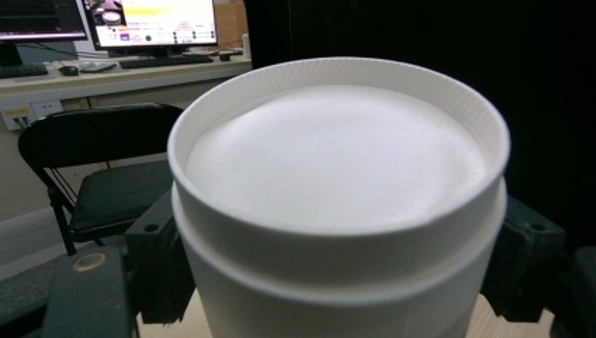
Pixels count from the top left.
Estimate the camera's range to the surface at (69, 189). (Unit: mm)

Approximately 1226 millimetres.

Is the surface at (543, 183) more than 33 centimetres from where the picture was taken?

Yes

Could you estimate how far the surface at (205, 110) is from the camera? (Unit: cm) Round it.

Looks like 9 centimetres.

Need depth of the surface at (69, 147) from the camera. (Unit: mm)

Estimated at 786 millimetres.

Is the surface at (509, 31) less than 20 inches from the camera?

No

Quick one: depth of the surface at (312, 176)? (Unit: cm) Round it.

Somewhere near 7 centimetres.

